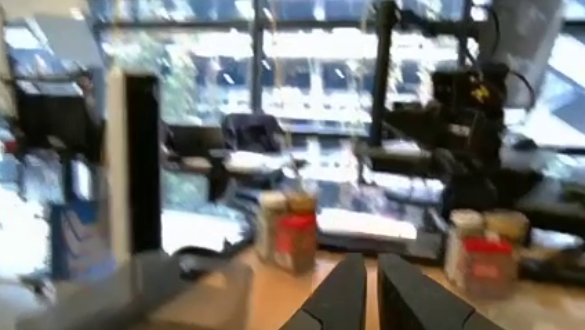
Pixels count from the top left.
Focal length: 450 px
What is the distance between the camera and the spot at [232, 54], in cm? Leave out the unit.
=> 350.2
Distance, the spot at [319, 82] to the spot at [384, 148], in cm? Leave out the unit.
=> 217.3
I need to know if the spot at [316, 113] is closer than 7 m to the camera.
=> Yes.
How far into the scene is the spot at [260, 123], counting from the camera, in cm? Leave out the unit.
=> 316.5
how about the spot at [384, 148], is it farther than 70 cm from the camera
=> Yes.
